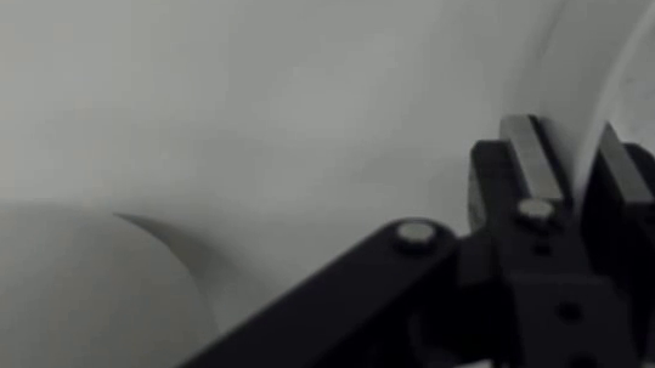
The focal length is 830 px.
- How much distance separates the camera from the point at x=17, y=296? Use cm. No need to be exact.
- about 16 cm
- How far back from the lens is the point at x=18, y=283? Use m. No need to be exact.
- about 0.17 m
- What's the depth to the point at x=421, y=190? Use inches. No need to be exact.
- about 9 in
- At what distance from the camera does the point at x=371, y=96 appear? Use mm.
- about 212 mm
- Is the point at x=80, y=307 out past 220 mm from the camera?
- nope
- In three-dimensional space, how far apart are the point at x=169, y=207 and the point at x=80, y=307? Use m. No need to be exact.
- about 0.06 m
